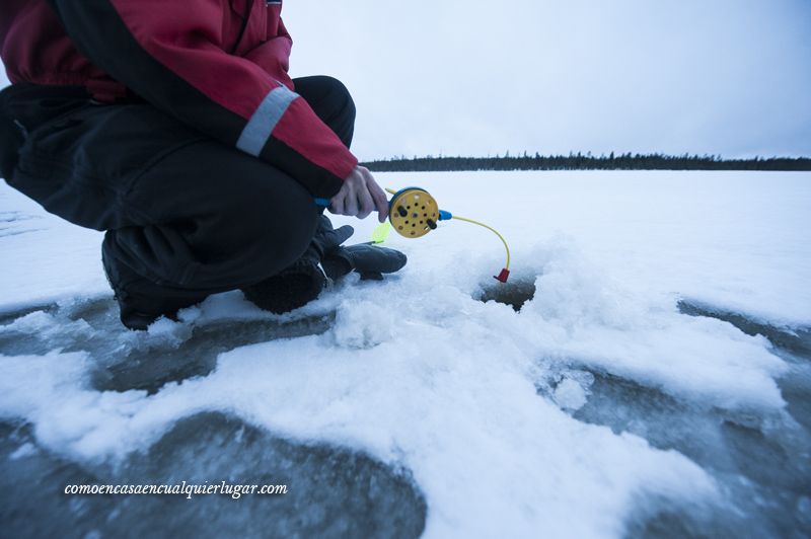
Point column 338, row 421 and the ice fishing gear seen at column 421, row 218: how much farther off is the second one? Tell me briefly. Something like 281 mm.
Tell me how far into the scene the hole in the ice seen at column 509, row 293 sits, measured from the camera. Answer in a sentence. Its depth is about 903 mm.
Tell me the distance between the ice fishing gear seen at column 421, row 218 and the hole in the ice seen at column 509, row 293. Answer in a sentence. They're about 275 mm apart.
